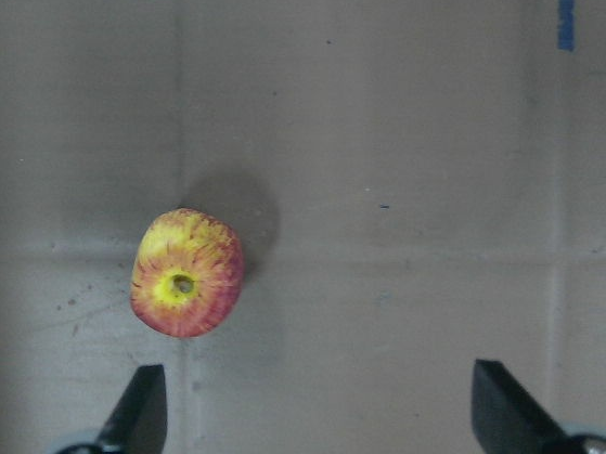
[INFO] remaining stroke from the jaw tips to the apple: 4 in.
